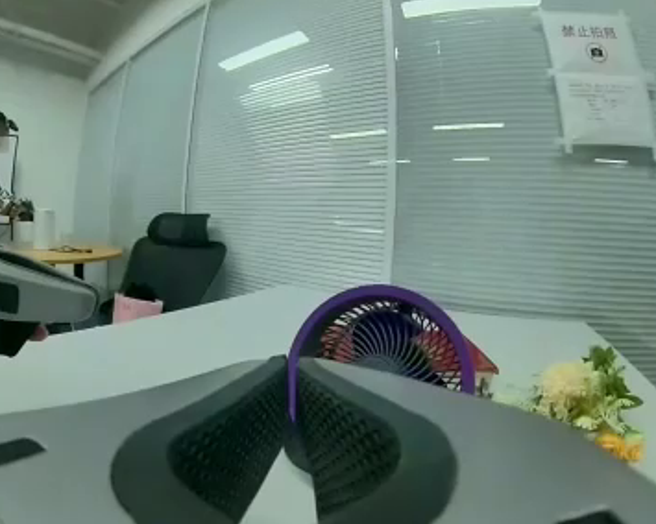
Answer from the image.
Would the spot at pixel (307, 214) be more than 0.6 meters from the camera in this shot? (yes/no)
yes
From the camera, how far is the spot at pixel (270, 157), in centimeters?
Its depth is about 111.3 centimeters.
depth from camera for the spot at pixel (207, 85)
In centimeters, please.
I'd estimate 125.9 centimeters.
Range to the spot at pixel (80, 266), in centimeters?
Roughly 157.9 centimeters from the viewpoint.
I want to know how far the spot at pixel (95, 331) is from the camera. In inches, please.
It's about 18.0 inches away.
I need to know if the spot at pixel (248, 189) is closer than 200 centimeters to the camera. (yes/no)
yes
